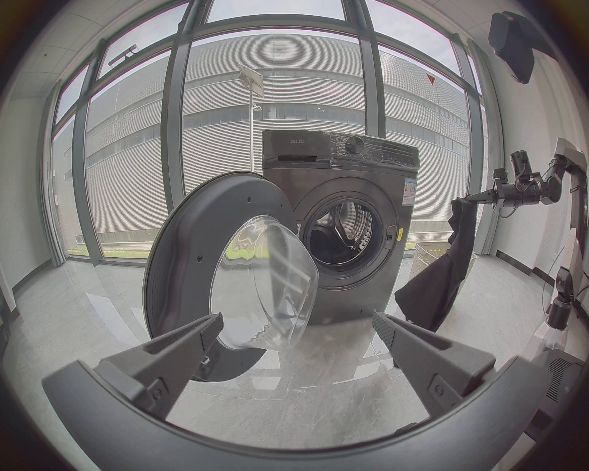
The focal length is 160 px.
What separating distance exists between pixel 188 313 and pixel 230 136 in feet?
3.920

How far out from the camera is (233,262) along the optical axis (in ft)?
0.808

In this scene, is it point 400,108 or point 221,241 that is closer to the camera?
point 221,241

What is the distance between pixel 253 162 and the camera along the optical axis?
1061 mm

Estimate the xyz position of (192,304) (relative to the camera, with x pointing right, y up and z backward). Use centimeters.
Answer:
(-13.2, -9.0, -17.7)

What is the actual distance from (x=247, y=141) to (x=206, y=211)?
3.500 ft

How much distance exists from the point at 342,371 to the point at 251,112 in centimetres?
155.8

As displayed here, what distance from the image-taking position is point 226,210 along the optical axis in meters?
0.223

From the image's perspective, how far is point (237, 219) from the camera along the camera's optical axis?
0.813ft

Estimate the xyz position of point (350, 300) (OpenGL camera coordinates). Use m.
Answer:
(0.261, -0.300, -0.686)

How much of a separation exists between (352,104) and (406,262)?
4.693 ft

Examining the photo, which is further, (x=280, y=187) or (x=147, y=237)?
(x=147, y=237)

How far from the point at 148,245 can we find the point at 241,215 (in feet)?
5.374

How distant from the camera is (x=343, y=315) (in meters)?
0.721

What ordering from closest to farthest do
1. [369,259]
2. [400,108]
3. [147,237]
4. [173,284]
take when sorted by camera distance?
1. [173,284]
2. [369,259]
3. [400,108]
4. [147,237]

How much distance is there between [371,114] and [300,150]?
0.951 m

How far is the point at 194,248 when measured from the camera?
0.580ft

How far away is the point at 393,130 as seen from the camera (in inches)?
39.39

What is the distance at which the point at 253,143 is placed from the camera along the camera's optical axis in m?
1.013

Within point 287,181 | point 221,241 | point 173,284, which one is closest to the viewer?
point 173,284

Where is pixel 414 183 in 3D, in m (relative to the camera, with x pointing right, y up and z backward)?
(0.478, 0.205, -0.524)

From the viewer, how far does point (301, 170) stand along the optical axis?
1.583ft
